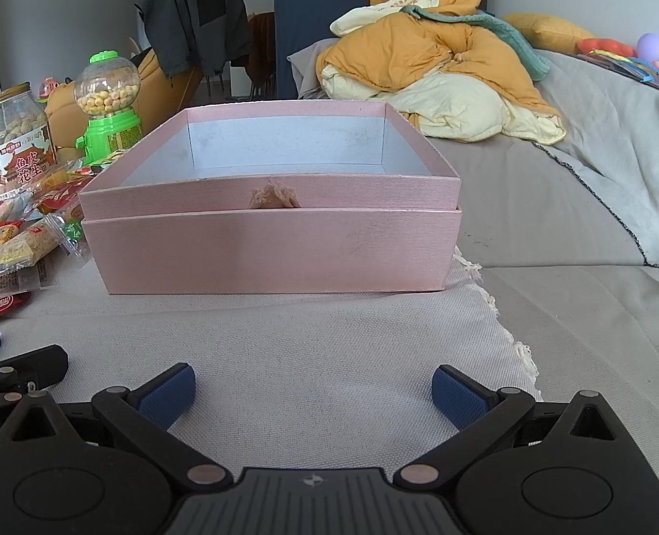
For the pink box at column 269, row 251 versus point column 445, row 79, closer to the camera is the pink box at column 269, row 251.
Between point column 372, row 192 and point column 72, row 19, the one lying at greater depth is point column 72, row 19.
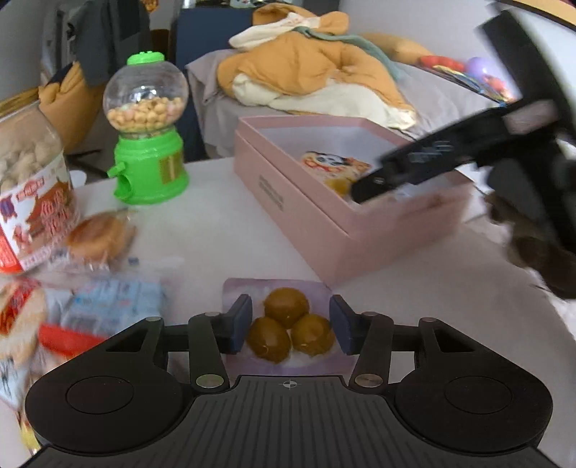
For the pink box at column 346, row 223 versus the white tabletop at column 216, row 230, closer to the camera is the pink box.
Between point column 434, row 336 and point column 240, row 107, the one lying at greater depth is point column 240, row 107.
